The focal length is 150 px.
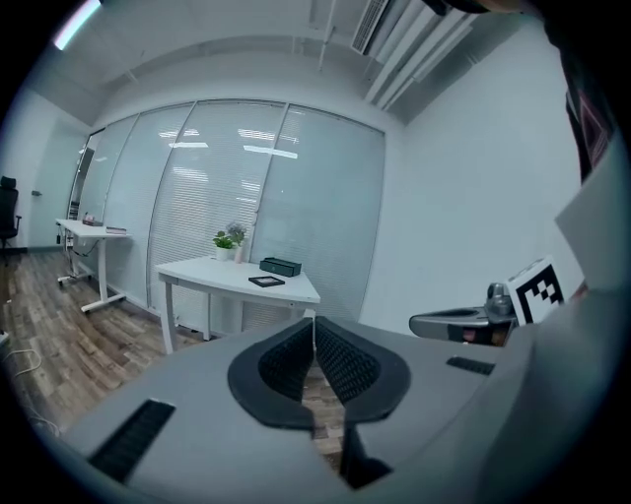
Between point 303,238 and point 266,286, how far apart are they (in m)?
0.641

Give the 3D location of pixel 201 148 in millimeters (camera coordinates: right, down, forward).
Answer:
(-1049, -941, 1022)

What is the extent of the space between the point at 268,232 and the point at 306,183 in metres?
0.524

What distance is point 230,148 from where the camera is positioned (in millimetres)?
1073

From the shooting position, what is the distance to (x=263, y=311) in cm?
115.5

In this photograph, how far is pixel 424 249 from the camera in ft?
3.502

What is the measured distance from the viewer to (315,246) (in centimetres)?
123.4

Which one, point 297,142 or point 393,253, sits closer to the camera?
point 297,142

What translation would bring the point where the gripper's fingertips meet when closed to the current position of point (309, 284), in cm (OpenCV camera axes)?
(-3.9, 15.3, 72.3)

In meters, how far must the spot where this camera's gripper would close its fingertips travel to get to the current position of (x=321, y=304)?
1.232

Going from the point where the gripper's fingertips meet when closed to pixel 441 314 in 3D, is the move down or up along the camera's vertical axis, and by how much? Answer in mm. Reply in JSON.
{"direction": "down", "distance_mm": 23}

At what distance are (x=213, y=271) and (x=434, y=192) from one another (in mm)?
1696

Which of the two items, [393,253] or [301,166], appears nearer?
[301,166]

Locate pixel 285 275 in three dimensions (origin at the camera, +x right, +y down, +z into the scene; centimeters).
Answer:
(-18.5, 16.7, 92.7)

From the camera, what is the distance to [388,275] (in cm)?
133.9

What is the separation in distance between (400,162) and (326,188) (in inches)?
36.62

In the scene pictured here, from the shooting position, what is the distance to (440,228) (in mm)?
955

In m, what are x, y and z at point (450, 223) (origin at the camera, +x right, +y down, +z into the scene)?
(1.014, -0.188, 0.877)

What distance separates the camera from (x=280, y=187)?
1.171 m

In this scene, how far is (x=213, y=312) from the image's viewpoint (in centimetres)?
107.1

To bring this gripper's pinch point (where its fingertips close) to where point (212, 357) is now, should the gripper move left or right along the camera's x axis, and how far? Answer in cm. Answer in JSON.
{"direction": "left", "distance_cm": 5.5}

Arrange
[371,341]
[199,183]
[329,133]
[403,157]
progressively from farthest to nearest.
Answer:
[403,157] → [329,133] → [199,183] → [371,341]

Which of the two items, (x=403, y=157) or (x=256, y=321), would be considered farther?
(x=403, y=157)

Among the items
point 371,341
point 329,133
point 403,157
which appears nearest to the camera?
point 371,341

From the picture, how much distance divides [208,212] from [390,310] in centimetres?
185.1

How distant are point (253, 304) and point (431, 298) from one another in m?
1.405

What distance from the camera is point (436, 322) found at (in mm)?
128
